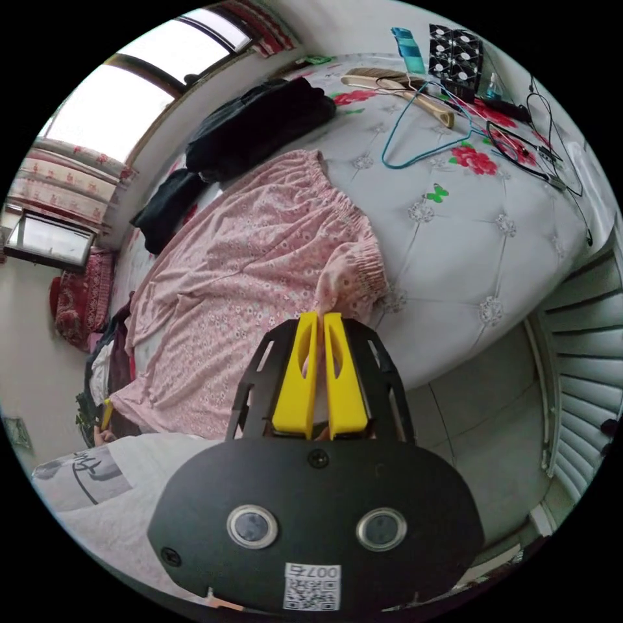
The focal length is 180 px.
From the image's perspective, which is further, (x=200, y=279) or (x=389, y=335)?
(x=200, y=279)

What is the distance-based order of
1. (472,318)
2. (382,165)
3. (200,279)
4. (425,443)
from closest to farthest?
(472,318) < (382,165) < (200,279) < (425,443)

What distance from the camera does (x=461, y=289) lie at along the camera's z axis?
0.602 ft

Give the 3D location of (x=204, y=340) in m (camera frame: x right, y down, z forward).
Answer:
(-0.238, 0.048, 0.360)

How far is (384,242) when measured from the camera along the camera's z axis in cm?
23.0

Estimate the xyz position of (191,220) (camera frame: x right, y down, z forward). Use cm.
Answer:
(-38.9, -31.1, 45.9)

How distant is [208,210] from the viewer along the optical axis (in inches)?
16.92

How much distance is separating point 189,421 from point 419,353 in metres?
0.519

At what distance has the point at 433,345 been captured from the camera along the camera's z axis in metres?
0.195

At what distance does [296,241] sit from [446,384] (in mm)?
1216

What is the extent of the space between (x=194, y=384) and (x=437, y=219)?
54.6 cm

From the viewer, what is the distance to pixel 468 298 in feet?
0.590

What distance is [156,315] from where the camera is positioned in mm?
481

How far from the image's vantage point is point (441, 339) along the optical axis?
19.2cm

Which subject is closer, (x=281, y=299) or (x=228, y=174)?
(x=281, y=299)

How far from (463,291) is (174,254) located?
2.555 ft

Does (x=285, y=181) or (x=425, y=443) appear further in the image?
(x=425, y=443)

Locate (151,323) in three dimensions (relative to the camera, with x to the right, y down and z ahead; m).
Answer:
(-0.579, 0.018, 0.505)

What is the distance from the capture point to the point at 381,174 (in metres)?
0.242

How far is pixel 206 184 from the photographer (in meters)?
0.501

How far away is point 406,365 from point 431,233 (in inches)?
7.06

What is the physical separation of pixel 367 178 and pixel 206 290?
38.8 centimetres

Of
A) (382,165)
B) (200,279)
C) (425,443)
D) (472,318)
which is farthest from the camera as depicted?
(425,443)
